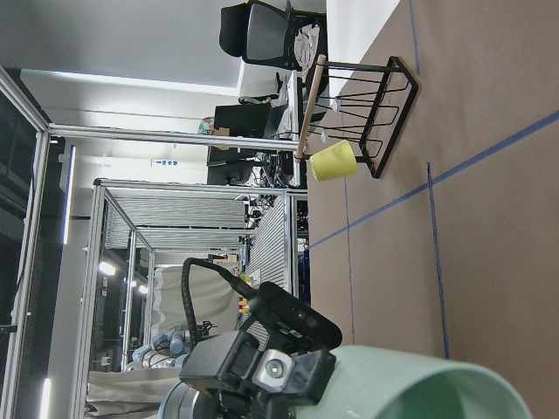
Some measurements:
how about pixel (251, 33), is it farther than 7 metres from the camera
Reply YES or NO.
NO
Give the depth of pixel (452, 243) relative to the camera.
approx. 63 centimetres
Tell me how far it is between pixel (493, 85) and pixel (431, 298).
approx. 35 centimetres
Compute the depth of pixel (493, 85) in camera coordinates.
approx. 55 centimetres
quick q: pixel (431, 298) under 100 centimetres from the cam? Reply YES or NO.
YES
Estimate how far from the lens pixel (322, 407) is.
approx. 20 centimetres
